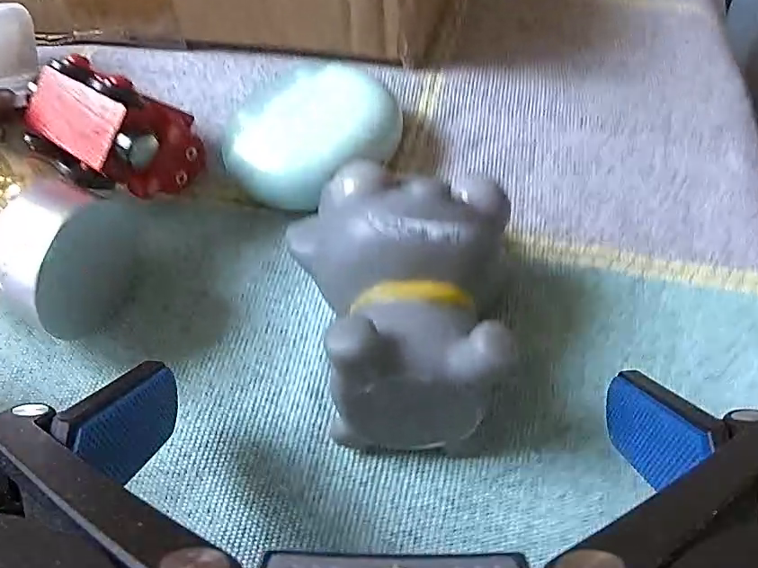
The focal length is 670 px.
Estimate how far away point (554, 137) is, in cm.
22.7
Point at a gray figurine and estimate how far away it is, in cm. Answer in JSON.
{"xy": [405, 254], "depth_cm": 14.9}
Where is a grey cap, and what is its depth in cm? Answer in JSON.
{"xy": [65, 246], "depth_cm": 15.0}
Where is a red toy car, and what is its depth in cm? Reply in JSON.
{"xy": [104, 133], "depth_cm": 16.8}
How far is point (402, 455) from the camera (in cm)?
15.6
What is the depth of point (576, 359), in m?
0.173
